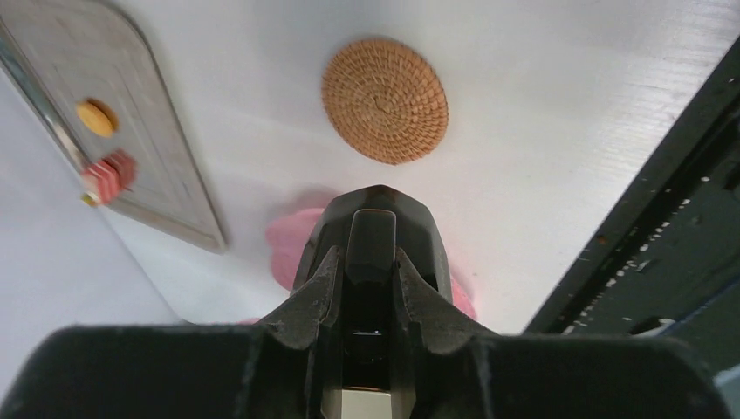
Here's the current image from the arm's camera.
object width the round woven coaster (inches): 3.8
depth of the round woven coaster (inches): 10.4
